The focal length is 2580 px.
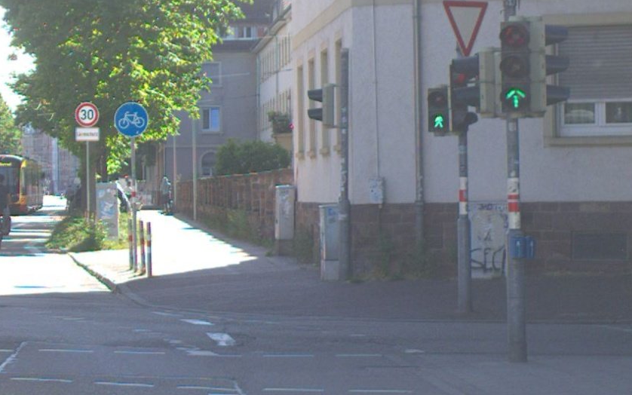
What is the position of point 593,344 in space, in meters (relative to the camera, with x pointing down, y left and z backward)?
(1.43, -2.73, -25.65)

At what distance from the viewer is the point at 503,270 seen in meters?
35.7

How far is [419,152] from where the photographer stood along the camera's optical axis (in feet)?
120

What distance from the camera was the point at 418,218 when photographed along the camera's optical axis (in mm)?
36439

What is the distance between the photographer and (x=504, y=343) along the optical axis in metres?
25.7

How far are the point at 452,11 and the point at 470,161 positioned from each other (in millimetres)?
2102

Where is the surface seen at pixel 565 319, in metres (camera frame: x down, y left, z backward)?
(1.43, -2.93, -30.67)

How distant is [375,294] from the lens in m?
34.7

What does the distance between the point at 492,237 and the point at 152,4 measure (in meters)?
29.2

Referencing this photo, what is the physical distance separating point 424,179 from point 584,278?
9.03 feet

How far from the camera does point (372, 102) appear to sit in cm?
3684

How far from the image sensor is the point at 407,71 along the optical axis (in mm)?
36501

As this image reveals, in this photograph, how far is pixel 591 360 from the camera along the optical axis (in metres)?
23.6

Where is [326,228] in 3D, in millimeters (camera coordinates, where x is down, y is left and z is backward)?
(526, -172, -44339)

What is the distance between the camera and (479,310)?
104 feet

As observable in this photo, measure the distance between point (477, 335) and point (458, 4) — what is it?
32.9ft
